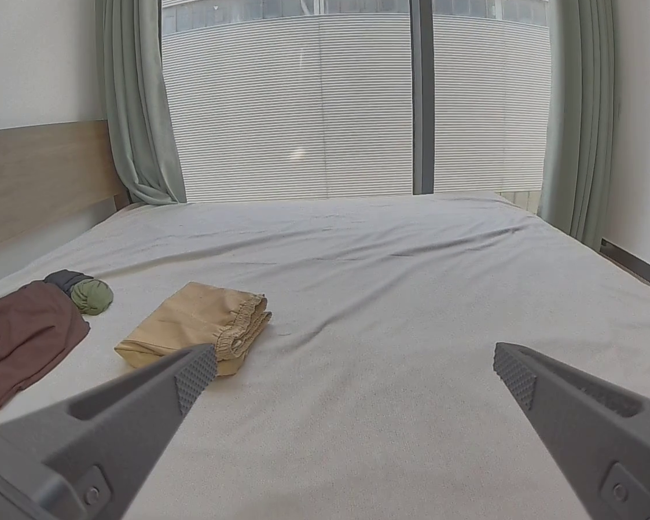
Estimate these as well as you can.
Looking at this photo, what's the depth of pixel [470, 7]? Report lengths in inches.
Estimated at 40.7 in.
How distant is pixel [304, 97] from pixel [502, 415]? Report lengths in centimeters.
Straight line: 148.1 cm.
